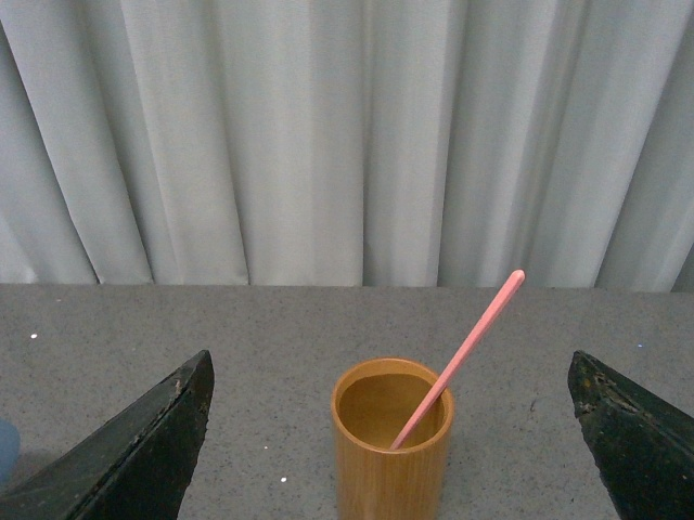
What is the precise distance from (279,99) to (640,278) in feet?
1.979

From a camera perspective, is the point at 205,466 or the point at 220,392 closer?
the point at 205,466

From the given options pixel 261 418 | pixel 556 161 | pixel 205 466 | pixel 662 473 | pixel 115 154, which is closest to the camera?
pixel 662 473

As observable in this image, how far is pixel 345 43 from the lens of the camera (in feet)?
1.566

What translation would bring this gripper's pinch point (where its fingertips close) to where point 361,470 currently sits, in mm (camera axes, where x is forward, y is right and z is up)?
(178, 1, -111)

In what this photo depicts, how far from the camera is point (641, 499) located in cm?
7.8

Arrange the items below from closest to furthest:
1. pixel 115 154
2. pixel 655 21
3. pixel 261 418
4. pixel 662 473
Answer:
pixel 662 473 < pixel 261 418 < pixel 655 21 < pixel 115 154

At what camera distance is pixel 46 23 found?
17.87 inches

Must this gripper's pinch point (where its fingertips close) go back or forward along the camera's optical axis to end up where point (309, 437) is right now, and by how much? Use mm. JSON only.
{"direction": "forward", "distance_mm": 312}

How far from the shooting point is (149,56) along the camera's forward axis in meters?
0.464

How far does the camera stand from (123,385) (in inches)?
18.53

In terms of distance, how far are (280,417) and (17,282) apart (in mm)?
501

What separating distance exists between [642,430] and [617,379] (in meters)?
0.011

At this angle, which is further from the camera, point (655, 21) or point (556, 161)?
point (556, 161)

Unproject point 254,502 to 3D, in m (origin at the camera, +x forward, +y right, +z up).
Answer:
(0.359, -0.078, -0.199)

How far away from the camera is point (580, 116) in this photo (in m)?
0.560

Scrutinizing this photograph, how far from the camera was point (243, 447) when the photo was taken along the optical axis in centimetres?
40.3

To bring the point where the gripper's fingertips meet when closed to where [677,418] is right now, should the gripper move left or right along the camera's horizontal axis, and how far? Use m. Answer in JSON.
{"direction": "right", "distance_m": 0.050}

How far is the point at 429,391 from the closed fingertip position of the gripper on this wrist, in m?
0.207

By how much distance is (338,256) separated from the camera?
0.615 m

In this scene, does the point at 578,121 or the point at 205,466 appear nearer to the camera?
the point at 205,466

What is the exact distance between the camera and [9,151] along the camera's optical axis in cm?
53.3

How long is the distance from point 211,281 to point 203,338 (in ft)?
0.403

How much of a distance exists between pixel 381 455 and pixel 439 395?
0.193 ft

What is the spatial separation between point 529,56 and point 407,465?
1.538 feet

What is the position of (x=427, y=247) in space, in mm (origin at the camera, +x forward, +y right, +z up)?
(608, 113, 25)

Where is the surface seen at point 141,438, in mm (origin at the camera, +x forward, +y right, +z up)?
(71, -34, -29)
